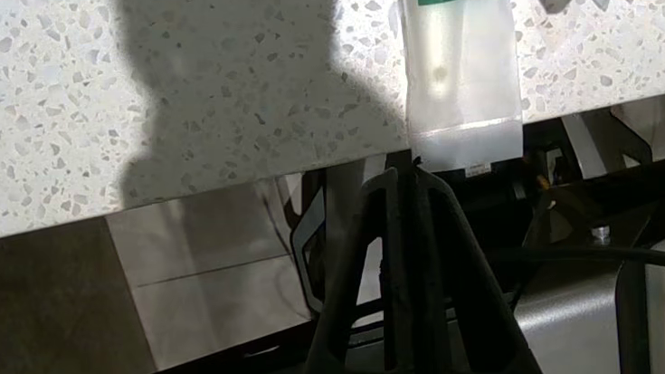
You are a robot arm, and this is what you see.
1. From the viewpoint of this shot, is the point at (301,313) under 3 m away? True or false?
true
2. Camera-wise, the point at (128,322) or the point at (99,26), which is closer?
the point at (99,26)
3. What is the Euclidean distance between the point at (565,103) and the point at (277,42)?
roughly 0.109 m
4. How much distance separates the camera from the point at (565,103)?
roughly 0.221 m
5. Measure the straight-line distance from the point at (301,313) to the point at (128,322).
roughly 0.328 m
6. Distance between the point at (658,22) and the point at (99,26) please
roughly 0.197 m
